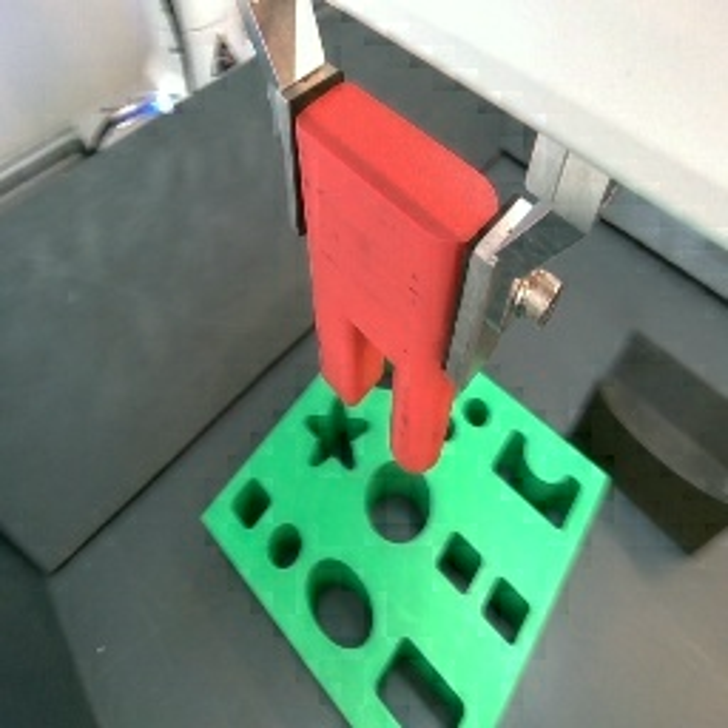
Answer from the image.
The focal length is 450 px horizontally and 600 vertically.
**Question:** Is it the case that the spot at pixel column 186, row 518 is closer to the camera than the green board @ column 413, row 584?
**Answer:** Nope

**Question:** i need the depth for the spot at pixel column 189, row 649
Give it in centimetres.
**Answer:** 36.1 cm

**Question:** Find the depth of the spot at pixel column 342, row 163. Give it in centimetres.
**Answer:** 12.9 cm

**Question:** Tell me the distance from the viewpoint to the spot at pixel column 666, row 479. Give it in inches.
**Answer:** 14.0 in

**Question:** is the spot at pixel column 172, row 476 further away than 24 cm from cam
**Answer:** Yep

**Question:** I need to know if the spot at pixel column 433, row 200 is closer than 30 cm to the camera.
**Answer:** Yep

